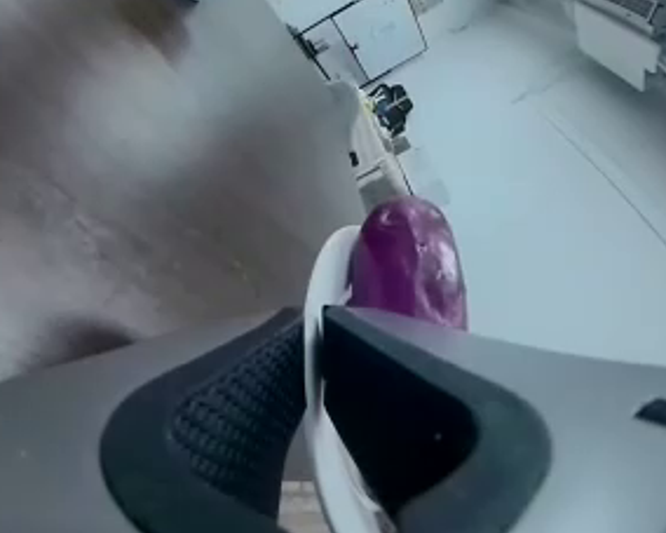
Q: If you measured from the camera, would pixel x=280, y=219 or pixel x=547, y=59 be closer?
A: pixel x=280, y=219
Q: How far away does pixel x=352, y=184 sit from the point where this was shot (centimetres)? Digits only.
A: 91
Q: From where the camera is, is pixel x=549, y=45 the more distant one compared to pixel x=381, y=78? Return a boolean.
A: False
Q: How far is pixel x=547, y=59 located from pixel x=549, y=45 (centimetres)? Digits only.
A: 27
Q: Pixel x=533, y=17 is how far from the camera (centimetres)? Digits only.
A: 335
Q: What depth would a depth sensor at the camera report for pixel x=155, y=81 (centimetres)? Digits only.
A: 29
